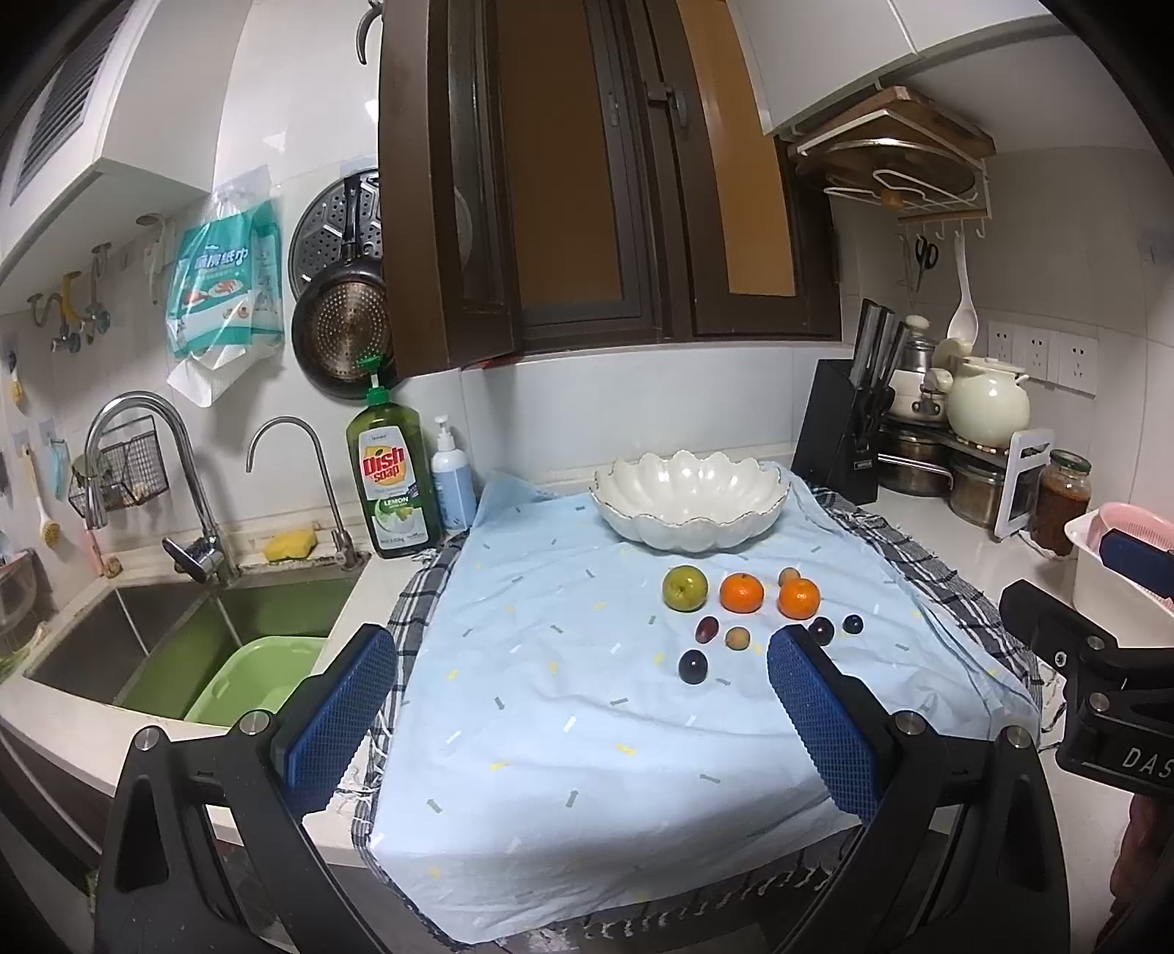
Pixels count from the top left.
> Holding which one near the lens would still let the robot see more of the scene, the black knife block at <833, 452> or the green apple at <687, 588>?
The green apple
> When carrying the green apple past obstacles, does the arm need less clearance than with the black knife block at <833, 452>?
Yes
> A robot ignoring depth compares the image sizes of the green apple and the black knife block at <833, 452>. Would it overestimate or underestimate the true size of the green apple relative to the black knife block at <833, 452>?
Overestimate
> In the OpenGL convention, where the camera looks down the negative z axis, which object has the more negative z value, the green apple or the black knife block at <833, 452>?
The black knife block
